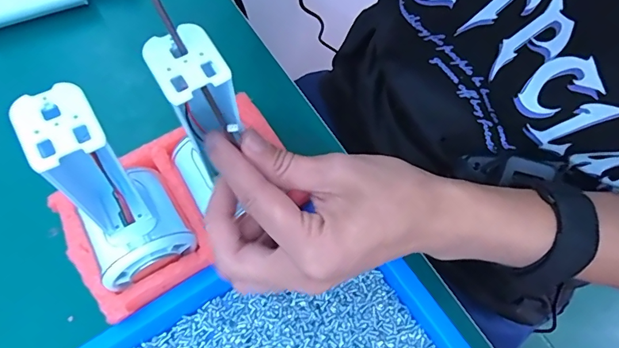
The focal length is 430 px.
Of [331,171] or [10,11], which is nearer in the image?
[331,171]

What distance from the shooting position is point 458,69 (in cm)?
30.8

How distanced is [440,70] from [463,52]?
0.081 ft

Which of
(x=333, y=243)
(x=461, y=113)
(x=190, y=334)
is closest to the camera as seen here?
(x=333, y=243)

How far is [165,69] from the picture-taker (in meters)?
0.16

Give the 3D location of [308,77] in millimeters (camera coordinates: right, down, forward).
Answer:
(-2, -124, 556)

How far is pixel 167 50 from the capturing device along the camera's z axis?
16.8 cm

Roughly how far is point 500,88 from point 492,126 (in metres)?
0.03

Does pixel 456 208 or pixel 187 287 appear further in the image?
pixel 187 287

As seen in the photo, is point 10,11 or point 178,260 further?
point 10,11

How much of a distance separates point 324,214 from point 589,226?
0.449 ft

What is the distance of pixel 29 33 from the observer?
0.39 meters

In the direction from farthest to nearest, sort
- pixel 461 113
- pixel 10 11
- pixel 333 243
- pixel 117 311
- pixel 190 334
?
pixel 10 11 > pixel 461 113 > pixel 190 334 > pixel 117 311 > pixel 333 243

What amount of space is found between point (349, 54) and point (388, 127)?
0.10 meters

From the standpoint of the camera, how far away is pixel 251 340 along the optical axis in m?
0.27

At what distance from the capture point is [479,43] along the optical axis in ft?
0.92

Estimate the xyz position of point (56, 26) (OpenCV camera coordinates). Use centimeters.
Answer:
(-23.1, -13.4, 39.2)

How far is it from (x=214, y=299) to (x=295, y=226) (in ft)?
0.41

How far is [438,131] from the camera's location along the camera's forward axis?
12.86 inches

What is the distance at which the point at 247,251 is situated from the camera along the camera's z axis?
20.2 centimetres

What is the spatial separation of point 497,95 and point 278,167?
6.65 inches

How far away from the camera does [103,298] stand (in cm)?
24.9

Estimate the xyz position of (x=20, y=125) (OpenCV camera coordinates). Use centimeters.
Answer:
(-10.3, -1.7, 15.3)
